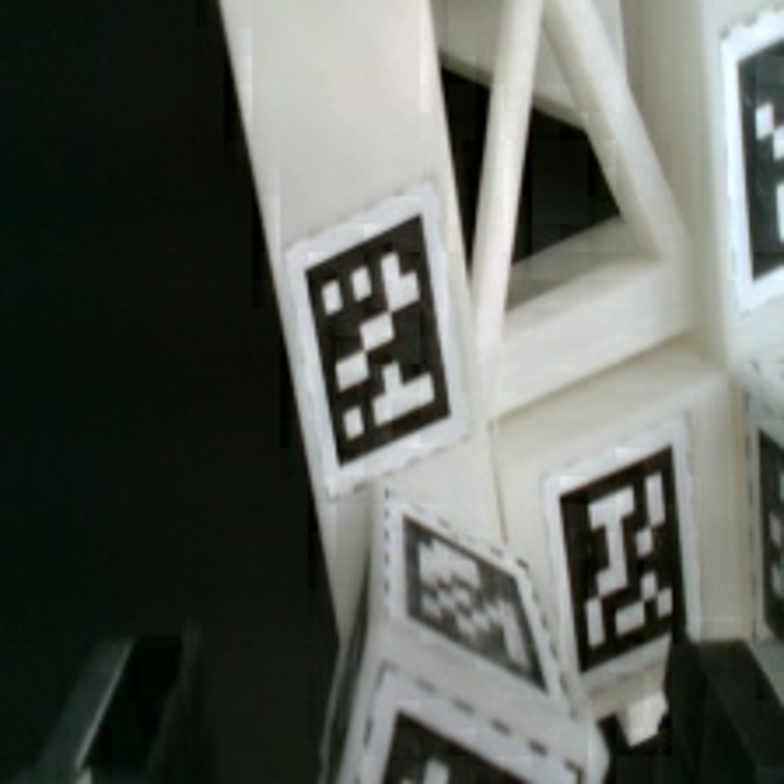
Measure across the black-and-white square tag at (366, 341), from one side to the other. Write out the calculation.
Actual size ≈ 2.4 cm
Edges: (307, 350), (452, 329)
Apparent size = √((452 - 307)² + (350 - 329)²) = 147 px
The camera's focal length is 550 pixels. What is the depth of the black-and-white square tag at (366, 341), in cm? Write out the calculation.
Depth = focal length · actual size / apparent size = 550 · 2.4 / 147 = 9.0 cm
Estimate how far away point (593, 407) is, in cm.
9.6
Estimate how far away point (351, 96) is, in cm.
8.4
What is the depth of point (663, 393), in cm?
9.4
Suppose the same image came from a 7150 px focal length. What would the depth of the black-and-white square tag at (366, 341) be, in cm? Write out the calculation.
Depth = focal length · actual size / apparent size = 7150 · 2.4 / 147 = 116.7 cm
